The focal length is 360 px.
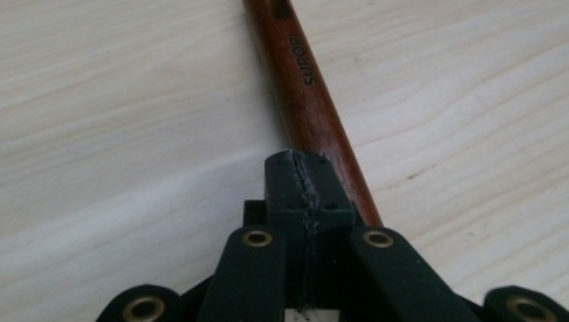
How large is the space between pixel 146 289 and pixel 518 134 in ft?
0.470

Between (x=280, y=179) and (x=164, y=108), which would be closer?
(x=280, y=179)

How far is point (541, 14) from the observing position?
0.559 ft

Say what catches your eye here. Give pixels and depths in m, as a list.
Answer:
- handle [301, 76]: 0.109 m

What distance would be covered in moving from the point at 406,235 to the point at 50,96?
0.439ft

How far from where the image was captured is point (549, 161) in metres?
0.139

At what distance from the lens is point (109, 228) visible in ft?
0.359

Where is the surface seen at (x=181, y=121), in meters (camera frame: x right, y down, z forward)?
(-0.037, -0.014, 0.127)

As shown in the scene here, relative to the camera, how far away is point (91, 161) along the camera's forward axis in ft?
0.385

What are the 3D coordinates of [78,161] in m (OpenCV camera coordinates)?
(-0.070, 0.000, 0.117)

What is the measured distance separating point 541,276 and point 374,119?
7.4 cm

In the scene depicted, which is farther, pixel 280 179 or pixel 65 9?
pixel 65 9

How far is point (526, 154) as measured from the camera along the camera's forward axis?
13.9 centimetres

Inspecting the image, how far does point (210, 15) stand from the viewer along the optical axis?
0.148 metres

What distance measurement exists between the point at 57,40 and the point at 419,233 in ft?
0.499

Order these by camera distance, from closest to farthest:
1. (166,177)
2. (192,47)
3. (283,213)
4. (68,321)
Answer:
(283,213)
(68,321)
(166,177)
(192,47)

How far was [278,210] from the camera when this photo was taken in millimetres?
76

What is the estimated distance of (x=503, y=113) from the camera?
0.145m
